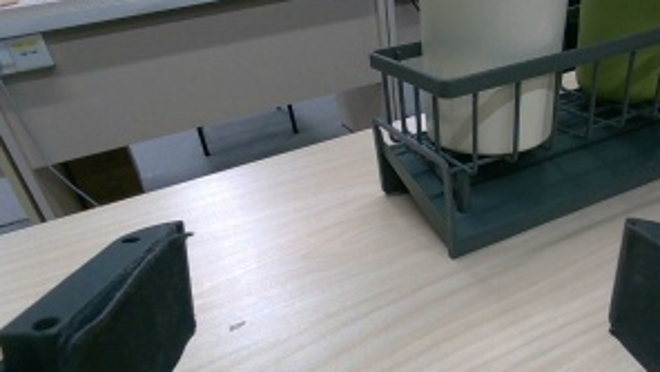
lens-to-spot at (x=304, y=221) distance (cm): 34.3
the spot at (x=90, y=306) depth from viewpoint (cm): 6.6
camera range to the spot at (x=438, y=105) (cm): 27.3
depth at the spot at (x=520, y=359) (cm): 20.6
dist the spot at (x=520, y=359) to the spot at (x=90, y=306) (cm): 19.2
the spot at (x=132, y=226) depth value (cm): 37.9
